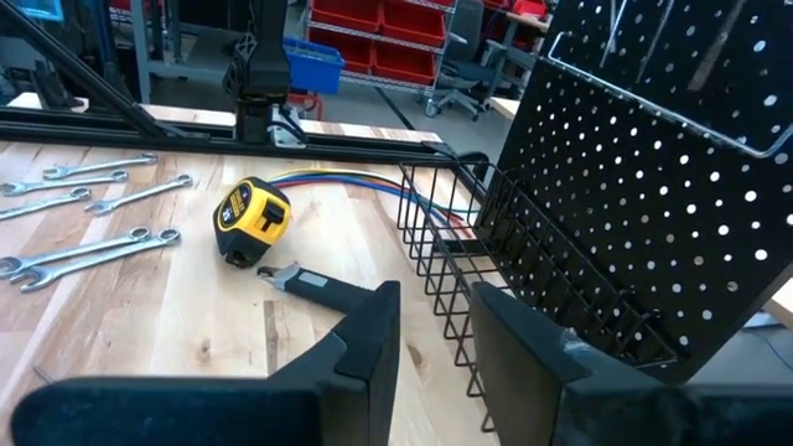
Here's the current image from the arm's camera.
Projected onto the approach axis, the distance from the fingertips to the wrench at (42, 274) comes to 9 inches.
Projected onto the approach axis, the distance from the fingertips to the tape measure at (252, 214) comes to 11 inches.
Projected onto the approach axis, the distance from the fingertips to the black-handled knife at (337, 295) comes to 10 inches.
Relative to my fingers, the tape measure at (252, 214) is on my left.
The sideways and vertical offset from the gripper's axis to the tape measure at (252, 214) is 6 inches left and 3 inches down.
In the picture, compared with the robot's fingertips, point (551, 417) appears lower.
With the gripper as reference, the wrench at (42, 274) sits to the left.
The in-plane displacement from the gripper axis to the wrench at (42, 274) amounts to 13 inches left and 5 inches down.
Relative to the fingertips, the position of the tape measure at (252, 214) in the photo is higher.
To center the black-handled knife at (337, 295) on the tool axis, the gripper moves 3 inches left and 6 inches down.
